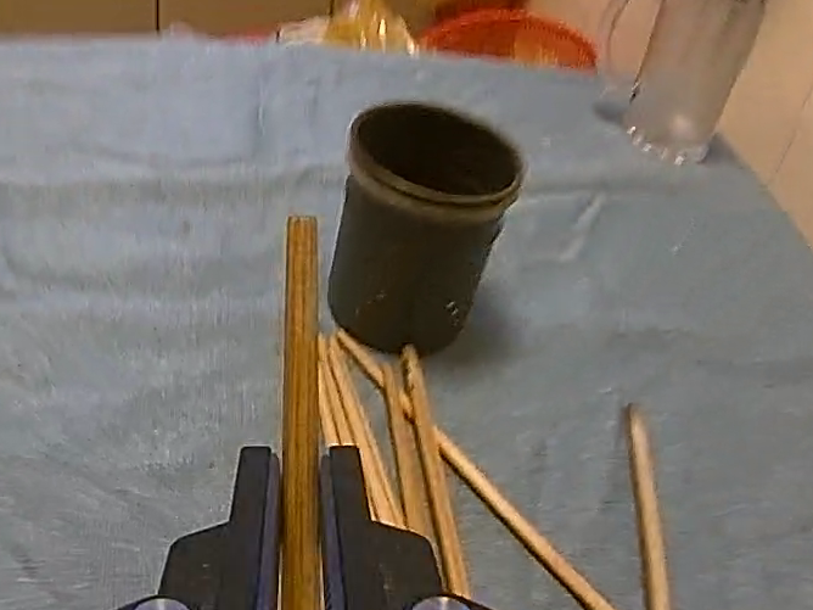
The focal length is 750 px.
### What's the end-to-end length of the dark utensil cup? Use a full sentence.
At its longest, the dark utensil cup measures roughly 11.8 centimetres.

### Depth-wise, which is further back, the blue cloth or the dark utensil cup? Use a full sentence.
Of the pair the blue cloth and the dark utensil cup, the one farther out is the blue cloth.

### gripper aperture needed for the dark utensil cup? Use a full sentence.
The width of the dark utensil cup is 7.1 centimetres.

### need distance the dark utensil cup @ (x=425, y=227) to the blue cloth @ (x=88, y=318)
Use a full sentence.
The blue cloth lies at a distance from the dark utensil cup of about 17.3 centimetres.

